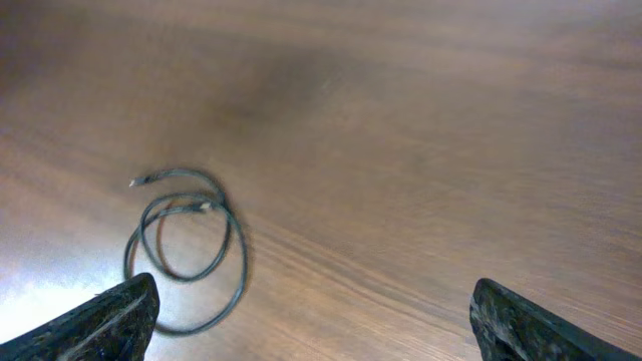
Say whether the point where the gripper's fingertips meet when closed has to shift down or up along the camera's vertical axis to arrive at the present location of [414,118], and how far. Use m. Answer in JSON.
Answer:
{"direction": "up", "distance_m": 0.105}

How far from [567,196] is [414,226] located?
151mm

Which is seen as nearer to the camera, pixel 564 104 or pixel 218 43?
pixel 564 104

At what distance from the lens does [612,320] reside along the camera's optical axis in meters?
0.288

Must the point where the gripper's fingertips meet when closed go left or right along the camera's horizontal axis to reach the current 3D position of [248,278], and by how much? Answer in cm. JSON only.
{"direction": "left", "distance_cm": 8.2}

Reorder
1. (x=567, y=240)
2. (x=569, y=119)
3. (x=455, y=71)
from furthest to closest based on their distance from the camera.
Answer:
(x=455, y=71) → (x=569, y=119) → (x=567, y=240)

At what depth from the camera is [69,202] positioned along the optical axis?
48.2 centimetres

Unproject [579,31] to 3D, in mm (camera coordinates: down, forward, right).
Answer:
(-163, 357, 289)

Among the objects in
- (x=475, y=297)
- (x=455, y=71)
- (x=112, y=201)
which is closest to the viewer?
(x=475, y=297)

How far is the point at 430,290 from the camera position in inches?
13.04

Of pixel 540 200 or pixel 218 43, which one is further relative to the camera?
pixel 218 43

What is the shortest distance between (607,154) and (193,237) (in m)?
0.468

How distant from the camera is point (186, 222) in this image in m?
0.423

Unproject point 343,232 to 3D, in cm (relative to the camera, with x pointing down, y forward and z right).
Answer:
(6.0, 36.9, 2.8)

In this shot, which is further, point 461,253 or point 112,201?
point 112,201

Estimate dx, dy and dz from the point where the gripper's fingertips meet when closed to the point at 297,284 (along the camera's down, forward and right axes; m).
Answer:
(0.084, 0.272, -0.023)

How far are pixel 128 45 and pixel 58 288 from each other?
38.6 cm

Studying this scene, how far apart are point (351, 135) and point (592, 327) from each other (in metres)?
0.297

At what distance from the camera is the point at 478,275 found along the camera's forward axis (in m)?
0.323

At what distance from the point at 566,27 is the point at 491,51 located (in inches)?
3.20

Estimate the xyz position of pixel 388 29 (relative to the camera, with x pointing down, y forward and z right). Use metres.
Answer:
(-0.193, 0.418, 0.091)

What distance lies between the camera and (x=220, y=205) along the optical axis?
0.412 m

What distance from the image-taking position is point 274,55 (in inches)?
17.88

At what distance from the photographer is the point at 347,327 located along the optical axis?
0.343m

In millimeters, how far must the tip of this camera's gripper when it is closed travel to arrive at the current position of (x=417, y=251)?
273

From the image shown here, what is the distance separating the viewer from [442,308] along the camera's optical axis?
1.064 feet
